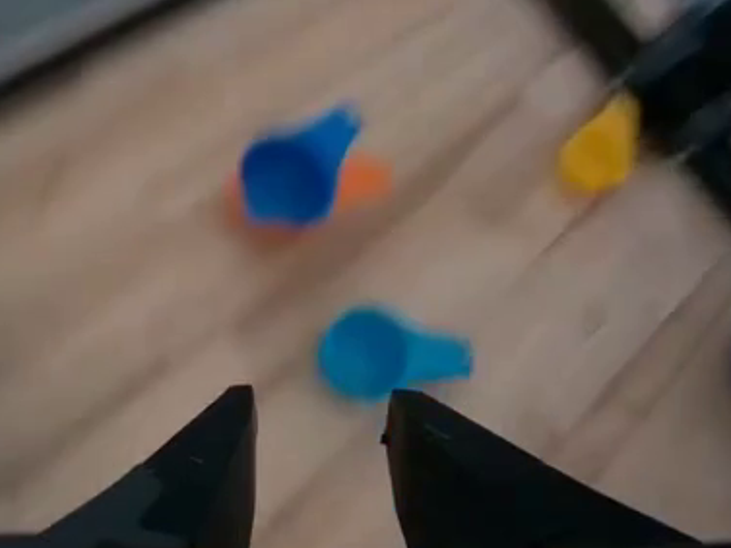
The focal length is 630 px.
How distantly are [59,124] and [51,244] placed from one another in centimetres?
10.5

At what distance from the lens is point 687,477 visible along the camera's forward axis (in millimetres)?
645

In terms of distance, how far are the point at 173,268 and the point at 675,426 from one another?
51.0 centimetres

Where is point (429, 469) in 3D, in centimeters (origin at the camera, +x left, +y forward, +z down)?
(-0.8, 8.4, 2.6)

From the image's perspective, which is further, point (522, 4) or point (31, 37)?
point (522, 4)

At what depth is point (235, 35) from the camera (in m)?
0.58

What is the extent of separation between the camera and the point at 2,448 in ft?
1.31

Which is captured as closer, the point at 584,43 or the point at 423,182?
the point at 423,182

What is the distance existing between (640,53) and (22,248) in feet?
2.30

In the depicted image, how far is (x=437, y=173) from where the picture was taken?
63.3 centimetres

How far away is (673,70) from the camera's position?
0.73 metres

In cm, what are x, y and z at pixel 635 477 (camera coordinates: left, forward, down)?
(-24.9, 61.9, 19.2)

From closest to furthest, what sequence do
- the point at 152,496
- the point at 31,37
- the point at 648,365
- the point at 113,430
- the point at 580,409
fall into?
the point at 152,496 < the point at 113,430 < the point at 31,37 < the point at 580,409 < the point at 648,365

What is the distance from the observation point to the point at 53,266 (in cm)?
45.2

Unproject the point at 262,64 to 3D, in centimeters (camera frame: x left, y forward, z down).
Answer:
(9.7, 58.7, -19.5)

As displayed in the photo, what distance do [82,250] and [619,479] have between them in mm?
521

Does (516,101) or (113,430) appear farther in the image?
(516,101)

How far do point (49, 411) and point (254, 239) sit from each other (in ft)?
0.70

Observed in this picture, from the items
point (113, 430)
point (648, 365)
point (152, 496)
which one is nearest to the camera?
point (152, 496)

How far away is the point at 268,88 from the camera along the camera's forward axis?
1.912ft

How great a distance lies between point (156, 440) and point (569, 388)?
1.266ft

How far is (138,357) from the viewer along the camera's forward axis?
1.507 ft

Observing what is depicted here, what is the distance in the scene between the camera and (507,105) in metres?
0.70
